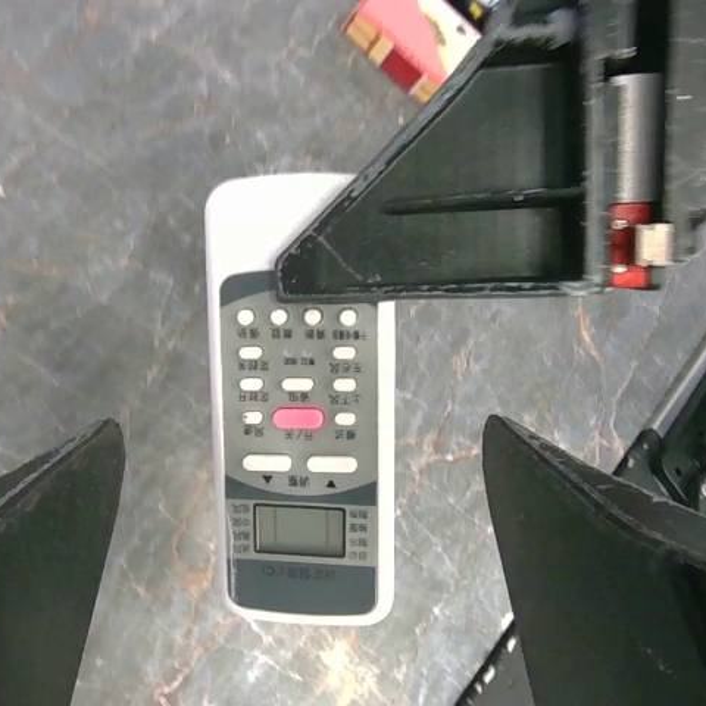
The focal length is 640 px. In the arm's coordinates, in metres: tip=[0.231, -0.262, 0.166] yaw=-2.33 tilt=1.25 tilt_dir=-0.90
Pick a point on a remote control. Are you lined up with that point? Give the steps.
Remote control: at (302, 356)
Spot straight below the gripper: (255, 459)
Offset right in the picture ≈ 0.008 m
Offset up in the picture ≈ 0.027 m
Picture right, in the arm's axes = (cos(yaw), sin(yaw)) = (cos(-2.33), sin(-2.33)) = (-0.688, -0.725)
Picture up, in the arm's axes = (-sin(yaw), cos(yaw)) = (0.725, -0.688)
Move = offset right × picture right + offset up × picture up = 0.008 × (-0.688, -0.725) + 0.027 × (0.725, -0.688) = (0.014, -0.024) m
New position = tip + move = (0.231, -0.262) + (0.014, -0.024) = (0.245, -0.286) m
Length of the move = √(0.014² + (-0.024)²) = 0.028 m
Lined up (within 0.02 m)? 0.028 ≥ 0.02, so no
